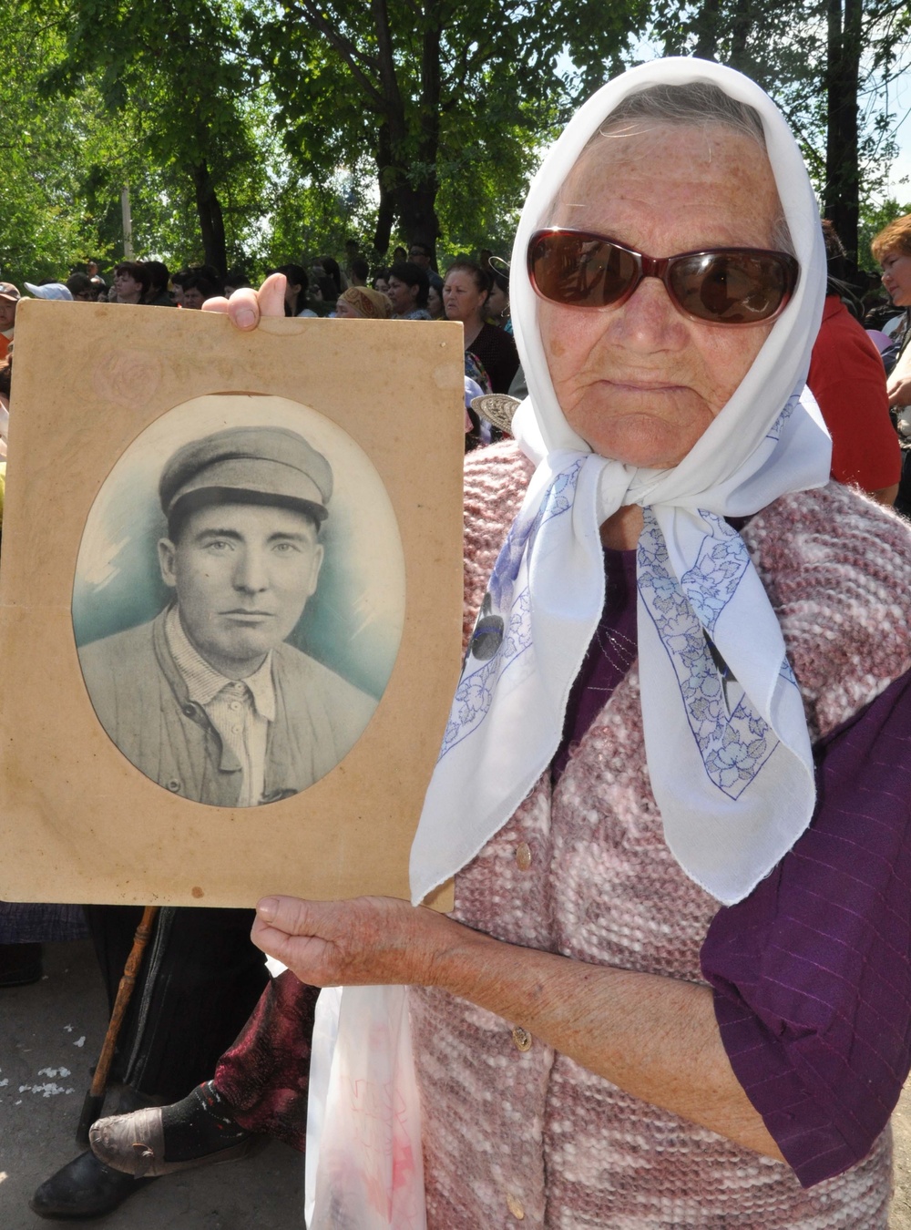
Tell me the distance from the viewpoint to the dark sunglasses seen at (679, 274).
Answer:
872 millimetres
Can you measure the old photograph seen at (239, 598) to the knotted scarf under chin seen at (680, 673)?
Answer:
251 millimetres
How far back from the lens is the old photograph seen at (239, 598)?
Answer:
924 millimetres
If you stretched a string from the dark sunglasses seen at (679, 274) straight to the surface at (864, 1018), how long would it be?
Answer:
392 millimetres
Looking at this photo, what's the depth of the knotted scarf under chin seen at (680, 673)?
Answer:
866 millimetres
